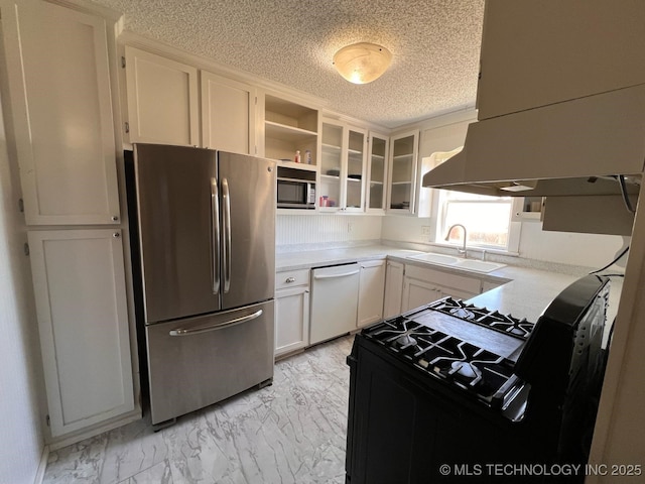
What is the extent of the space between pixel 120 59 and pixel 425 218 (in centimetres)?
314

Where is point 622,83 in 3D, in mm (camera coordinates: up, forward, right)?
(268, 448, 507)

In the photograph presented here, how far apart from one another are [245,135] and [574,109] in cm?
207

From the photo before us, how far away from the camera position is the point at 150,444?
1607 millimetres

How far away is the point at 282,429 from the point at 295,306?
0.92m

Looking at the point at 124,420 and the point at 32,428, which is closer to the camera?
the point at 32,428

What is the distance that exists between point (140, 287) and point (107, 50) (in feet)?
4.54

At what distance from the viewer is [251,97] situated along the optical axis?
2.14 meters

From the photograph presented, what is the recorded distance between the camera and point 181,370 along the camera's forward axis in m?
1.72

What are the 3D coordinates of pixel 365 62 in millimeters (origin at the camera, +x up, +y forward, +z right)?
(1097, 1616, 261)

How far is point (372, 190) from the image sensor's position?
3.38m

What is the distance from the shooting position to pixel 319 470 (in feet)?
4.89

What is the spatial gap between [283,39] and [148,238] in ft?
4.78

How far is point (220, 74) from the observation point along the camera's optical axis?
199 cm

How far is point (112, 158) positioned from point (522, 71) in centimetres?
187

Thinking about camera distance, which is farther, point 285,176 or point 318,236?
point 318,236

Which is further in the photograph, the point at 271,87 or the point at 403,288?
the point at 403,288

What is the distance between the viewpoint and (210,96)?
1956 mm

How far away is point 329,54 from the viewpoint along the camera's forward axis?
70.3 inches

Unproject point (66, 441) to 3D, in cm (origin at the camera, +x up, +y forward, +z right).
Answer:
(-118, 157, -151)

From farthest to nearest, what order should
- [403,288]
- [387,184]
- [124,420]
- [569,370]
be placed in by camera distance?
[387,184] → [403,288] → [124,420] → [569,370]

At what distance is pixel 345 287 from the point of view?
272cm

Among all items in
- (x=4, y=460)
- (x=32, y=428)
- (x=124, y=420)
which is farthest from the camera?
(x=124, y=420)
